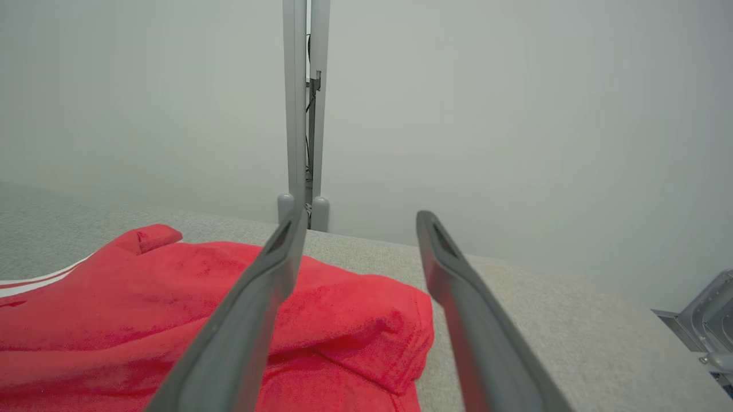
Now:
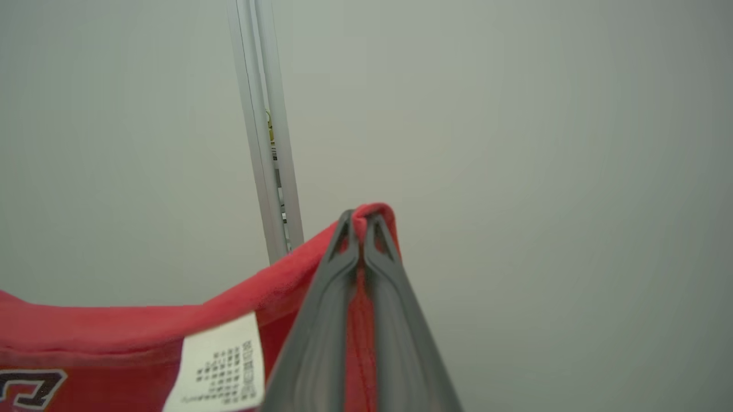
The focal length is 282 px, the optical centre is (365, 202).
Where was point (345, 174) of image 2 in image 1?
out of view
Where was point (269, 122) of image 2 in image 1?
out of view
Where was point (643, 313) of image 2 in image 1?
[661, 187]
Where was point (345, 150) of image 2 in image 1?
out of view
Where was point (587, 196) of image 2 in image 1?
[672, 32]
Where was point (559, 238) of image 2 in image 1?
[621, 76]
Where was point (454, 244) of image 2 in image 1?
[507, 52]
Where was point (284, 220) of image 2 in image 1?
out of view
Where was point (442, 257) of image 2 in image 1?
[488, 67]
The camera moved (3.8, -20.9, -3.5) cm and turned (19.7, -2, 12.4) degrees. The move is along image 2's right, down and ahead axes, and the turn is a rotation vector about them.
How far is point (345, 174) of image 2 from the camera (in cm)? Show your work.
Same point in image 1: out of view, so can't triangulate
Depth by eye ≈ 54.1 cm
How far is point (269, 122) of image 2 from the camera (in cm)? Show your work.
Same point in image 1: out of view, so can't triangulate
Depth by eye ≈ 53.3 cm
